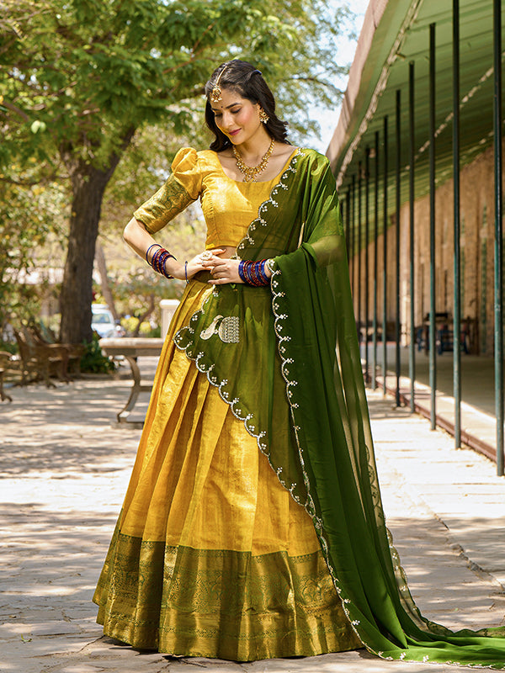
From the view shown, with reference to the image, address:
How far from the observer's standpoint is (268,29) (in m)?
13.8

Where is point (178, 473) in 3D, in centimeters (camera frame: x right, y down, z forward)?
(-23, 43, 311)

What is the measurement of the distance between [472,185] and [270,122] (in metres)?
18.5

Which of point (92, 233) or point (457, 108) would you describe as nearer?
point (457, 108)

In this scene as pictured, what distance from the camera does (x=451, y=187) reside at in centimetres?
2252

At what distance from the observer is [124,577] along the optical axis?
3.09 m

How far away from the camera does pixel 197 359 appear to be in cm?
317

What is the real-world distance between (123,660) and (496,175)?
4491 millimetres

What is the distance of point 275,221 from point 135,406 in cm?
988

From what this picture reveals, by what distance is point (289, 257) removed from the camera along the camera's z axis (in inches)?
124

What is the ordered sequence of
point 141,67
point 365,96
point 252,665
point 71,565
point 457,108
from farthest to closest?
1. point 141,67
2. point 365,96
3. point 457,108
4. point 71,565
5. point 252,665

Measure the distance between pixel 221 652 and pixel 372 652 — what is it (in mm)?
450

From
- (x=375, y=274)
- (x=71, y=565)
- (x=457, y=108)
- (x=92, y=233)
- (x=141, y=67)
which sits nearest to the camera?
(x=71, y=565)

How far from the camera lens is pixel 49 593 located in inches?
152

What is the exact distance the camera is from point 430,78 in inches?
344

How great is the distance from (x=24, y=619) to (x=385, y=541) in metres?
1.31

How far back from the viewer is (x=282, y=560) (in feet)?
9.77

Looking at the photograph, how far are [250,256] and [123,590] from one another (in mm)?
1142

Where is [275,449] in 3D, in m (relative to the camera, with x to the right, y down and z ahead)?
(0.07, 0.35, 3.07)

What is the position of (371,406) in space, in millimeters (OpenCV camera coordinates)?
(1424, 841, 11766)

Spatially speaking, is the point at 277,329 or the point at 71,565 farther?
the point at 71,565

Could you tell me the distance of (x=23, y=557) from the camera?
4.52m

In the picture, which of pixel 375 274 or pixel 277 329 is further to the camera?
pixel 375 274
